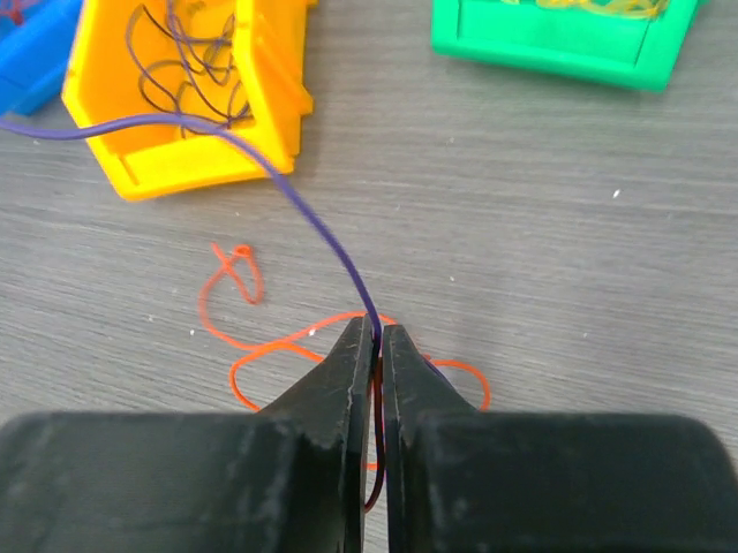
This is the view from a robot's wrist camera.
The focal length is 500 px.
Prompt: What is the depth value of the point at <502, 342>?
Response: The picture puts the point at <502, 342> at a depth of 24.0 cm.

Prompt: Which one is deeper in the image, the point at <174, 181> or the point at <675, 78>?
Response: Comparing the point at <675, 78> with the point at <174, 181>, the object at greater depth is the point at <174, 181>.

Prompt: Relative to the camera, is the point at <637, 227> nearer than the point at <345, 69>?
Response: Yes

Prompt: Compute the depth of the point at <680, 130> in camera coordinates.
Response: The point at <680, 130> lies at roughly 24.0 cm from the camera.

